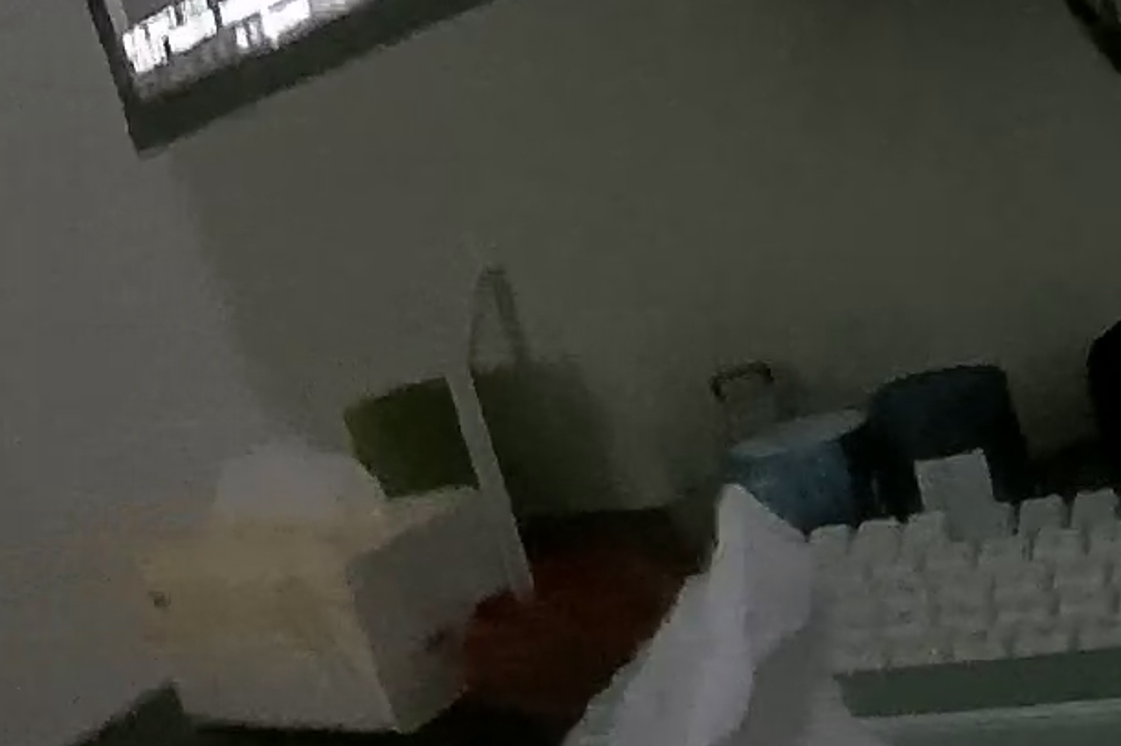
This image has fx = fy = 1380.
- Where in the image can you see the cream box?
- x=334, y=614
